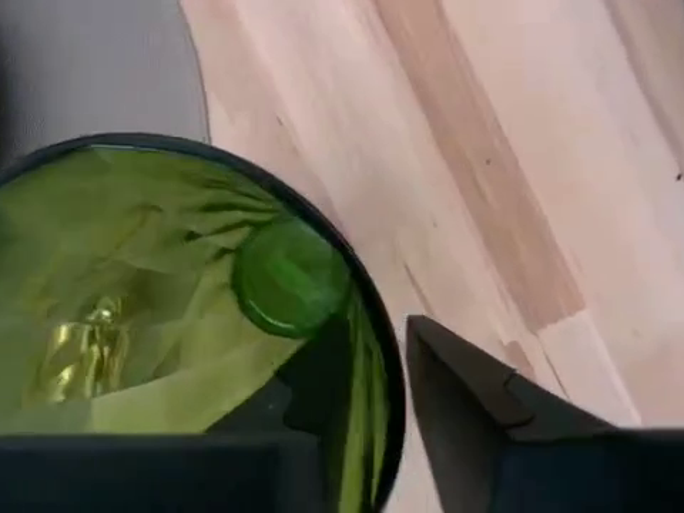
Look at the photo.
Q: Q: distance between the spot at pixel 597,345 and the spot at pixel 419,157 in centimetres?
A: It comes to 12.9 centimeters.
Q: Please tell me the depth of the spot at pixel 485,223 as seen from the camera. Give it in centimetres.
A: Somewhere near 22.7 centimeters.
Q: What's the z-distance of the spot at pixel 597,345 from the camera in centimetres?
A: That's 23.1 centimeters.
